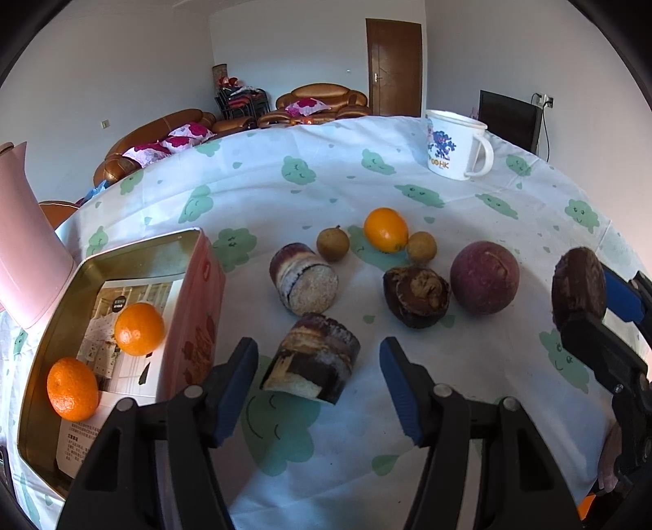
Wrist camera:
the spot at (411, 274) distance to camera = 149 mm
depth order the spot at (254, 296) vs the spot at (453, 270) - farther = The spot at (254, 296)
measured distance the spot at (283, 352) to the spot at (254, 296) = 77 mm
